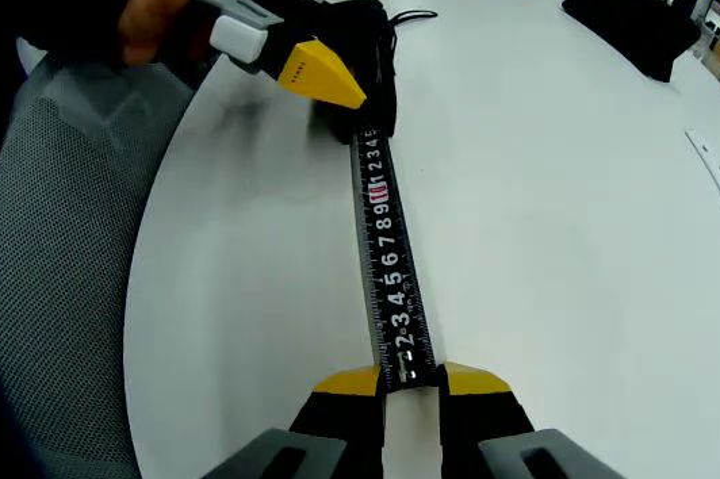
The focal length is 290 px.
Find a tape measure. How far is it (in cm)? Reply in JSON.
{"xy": [397, 314], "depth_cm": 12.2}
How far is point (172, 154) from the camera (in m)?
0.206
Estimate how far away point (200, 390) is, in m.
0.117
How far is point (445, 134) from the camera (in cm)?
18.8
